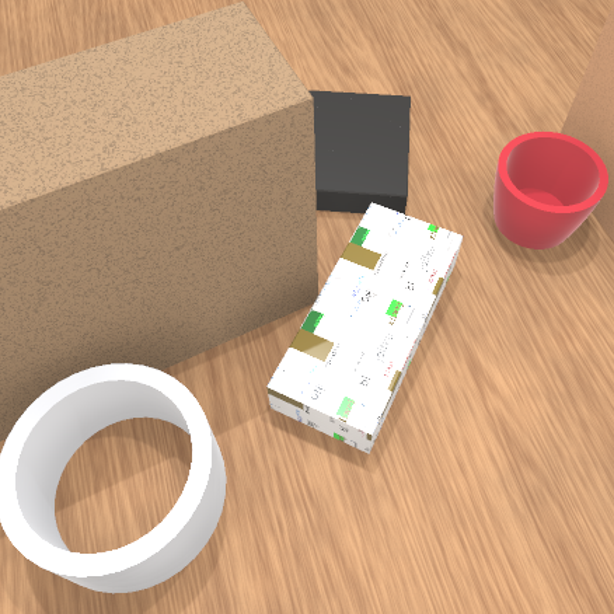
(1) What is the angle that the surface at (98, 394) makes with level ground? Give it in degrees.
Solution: Approximately 90 degrees
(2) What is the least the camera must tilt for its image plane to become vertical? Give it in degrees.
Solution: Approximately 60 degrees
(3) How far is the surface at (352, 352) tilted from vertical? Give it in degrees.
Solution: Approximately 90 degrees
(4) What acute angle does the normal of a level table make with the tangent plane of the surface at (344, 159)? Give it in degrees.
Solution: Approximately 90 degrees
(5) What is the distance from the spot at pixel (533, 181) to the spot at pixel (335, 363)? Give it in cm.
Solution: Approximately 18.8 centimeters
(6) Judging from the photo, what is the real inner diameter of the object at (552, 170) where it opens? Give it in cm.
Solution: Approximately 5.3 centimeters
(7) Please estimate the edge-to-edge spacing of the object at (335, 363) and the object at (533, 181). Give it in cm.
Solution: Approximately 3.3 centimeters
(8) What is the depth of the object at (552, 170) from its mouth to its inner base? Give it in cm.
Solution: Approximately 4.0 centimeters
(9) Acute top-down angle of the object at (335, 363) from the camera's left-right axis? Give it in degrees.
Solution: Approximately 63 degrees
